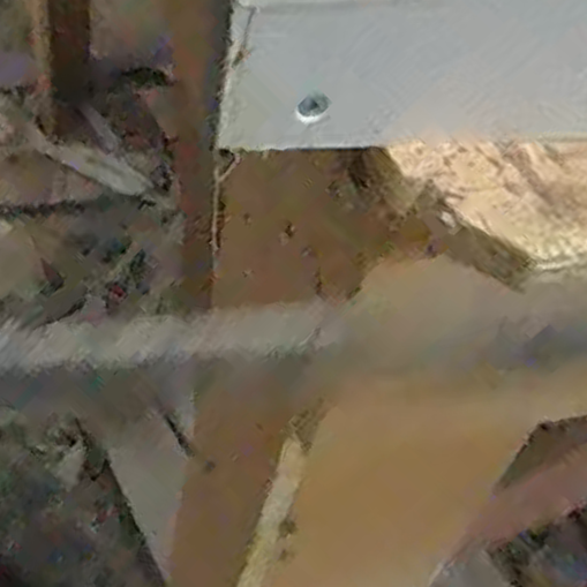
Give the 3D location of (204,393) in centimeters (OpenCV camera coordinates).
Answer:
(-11.6, 12.8, 109.8)

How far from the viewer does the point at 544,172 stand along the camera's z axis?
218 millimetres

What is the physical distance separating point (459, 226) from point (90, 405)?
0.926 meters

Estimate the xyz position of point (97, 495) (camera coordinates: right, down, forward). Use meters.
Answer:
(-0.239, 0.244, 1.020)

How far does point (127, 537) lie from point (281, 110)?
89.7cm

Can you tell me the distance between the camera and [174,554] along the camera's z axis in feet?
3.303

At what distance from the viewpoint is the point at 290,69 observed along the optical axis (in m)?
0.192

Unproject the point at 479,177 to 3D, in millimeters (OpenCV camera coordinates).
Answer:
(44, -28, 212)

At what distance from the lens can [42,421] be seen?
3.427 ft

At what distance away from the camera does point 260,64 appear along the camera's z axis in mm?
188

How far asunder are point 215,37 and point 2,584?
904mm

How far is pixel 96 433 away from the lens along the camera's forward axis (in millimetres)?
1057

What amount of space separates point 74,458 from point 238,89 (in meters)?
0.917

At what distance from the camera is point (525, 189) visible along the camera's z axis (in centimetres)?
21.2

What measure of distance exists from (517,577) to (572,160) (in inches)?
34.12

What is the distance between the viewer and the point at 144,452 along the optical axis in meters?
1.059

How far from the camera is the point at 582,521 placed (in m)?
1.023

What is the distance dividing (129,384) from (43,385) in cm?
11.1
